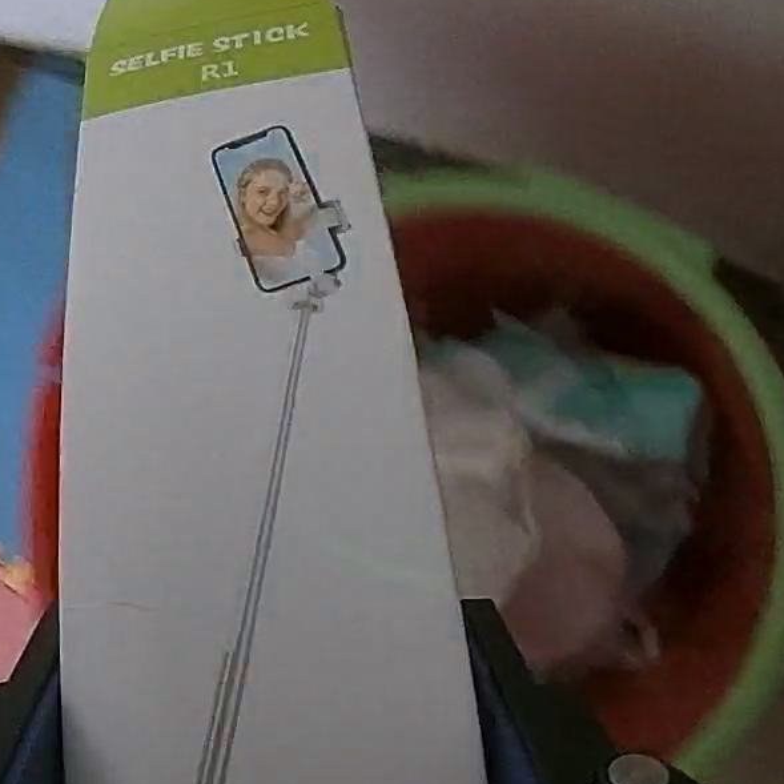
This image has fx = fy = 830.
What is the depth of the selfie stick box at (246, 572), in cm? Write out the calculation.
Actual size ≈ 5.1 cm
Endpoints: (57, 596), (446, 548)
Size in pixels = sqrt((446 - 57)^2 + (596 - 548)^2) = 392 px
Depth = focal length * actual size / size in pixels = 830 * 5.1 / 392 = 10.8 cm
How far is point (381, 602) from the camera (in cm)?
9.8
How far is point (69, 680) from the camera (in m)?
0.099
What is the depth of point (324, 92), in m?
0.139
